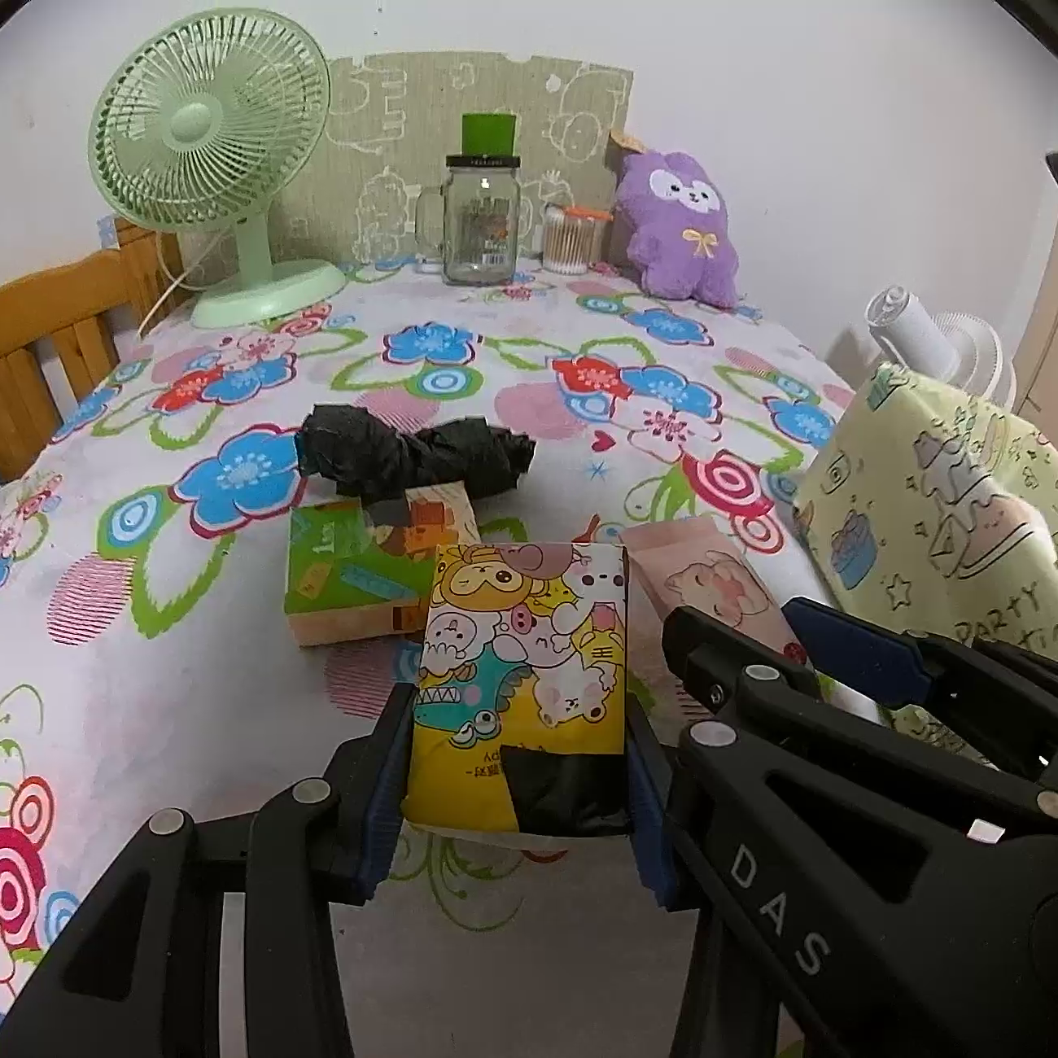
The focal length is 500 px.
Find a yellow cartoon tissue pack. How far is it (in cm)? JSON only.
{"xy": [517, 740], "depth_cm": 9.7}
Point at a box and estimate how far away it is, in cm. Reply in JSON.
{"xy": [359, 563], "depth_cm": 16.3}
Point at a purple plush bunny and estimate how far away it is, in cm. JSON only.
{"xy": [684, 255], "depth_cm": 43.0}
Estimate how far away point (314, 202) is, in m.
0.442
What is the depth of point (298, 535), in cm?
17.2
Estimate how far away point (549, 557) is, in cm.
12.5
